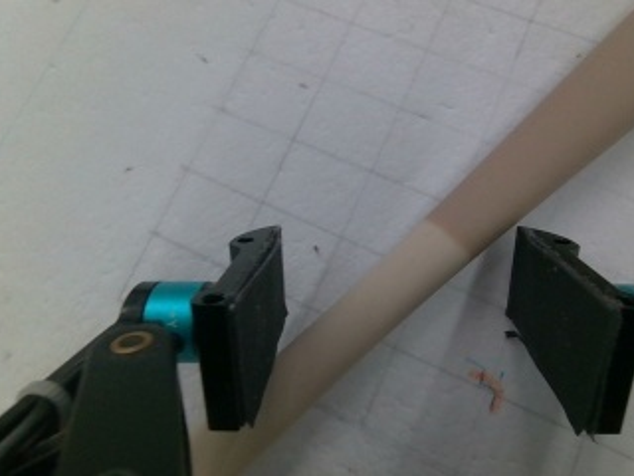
- From the camera, how far is the wooden handle @ column 531, row 149 in inches?
= 3.8
- Let me check the distance from pixel column 474, row 437 to the wooden handle @ column 531, row 149. Report lengths in inches.
= 2.7
- Tell me the distance from the viewpoint to pixel column 474, row 437. Report lengths in inches.
= 3.9
- What's the z-distance of pixel column 478, row 238 from the camera in inches?
= 3.7
- how far away is pixel column 310, row 112 from the camera in this shot
Report lengths in inches.
= 4.8
- Estimate the camera's range to pixel column 520, row 312. Report lengths in inches.
= 3.5
